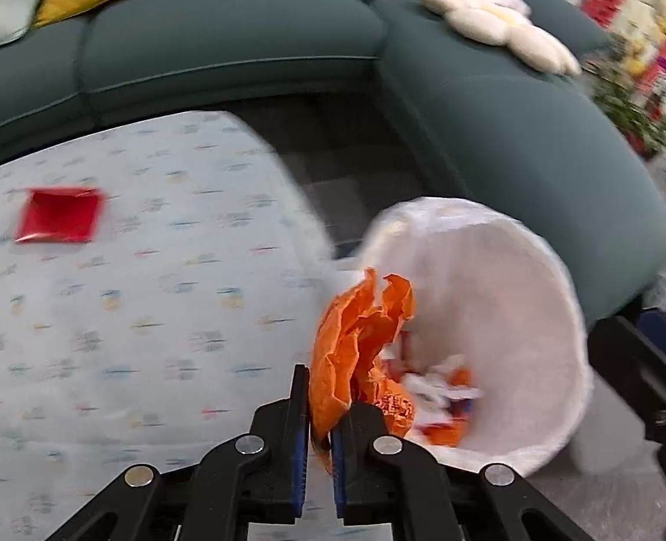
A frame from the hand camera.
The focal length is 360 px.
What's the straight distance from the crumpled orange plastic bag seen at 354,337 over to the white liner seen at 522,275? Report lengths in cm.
31.6 cm.

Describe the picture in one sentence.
A black two-fingered gripper holds a crumpled orange wrapper by a white-lined bin, next to a table with a patterned cloth and a red packet on it, with a dark green sofa behind.

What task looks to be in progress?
Throwing trash into a bin

